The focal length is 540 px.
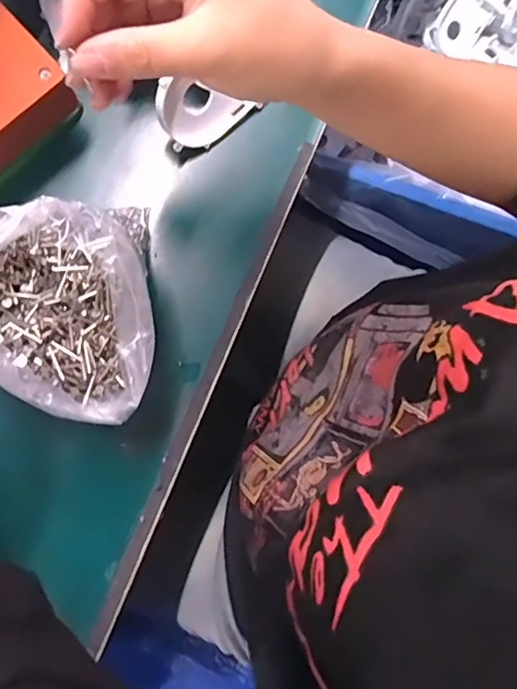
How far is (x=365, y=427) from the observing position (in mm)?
335

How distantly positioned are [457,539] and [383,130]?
0.187 meters

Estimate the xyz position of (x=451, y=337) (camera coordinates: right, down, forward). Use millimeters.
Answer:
(91, -7, 279)

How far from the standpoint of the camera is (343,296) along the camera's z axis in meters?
0.580

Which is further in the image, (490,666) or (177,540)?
(177,540)

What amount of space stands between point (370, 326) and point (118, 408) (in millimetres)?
180

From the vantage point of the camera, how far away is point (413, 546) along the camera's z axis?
0.221 metres

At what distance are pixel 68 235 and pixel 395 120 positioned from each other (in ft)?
0.594

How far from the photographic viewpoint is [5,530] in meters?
0.341

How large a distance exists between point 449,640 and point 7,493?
266 mm

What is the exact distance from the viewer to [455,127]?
283mm

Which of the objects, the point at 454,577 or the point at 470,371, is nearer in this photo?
the point at 454,577

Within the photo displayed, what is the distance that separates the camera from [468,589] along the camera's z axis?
210 mm

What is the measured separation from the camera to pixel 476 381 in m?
0.250

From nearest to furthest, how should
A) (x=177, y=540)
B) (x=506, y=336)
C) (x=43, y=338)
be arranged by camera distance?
(x=506, y=336) → (x=43, y=338) → (x=177, y=540)

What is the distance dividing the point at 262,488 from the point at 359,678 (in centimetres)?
17.8

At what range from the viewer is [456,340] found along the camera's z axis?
0.273 meters

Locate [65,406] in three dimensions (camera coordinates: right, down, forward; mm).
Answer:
(-103, 31, 288)

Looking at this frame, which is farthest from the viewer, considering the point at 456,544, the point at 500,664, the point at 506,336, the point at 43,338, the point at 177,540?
the point at 177,540

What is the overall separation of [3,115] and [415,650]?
1.107 feet

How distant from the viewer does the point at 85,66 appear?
0.194 meters

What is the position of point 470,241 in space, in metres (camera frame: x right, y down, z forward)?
(0.217, -0.114, 0.585)
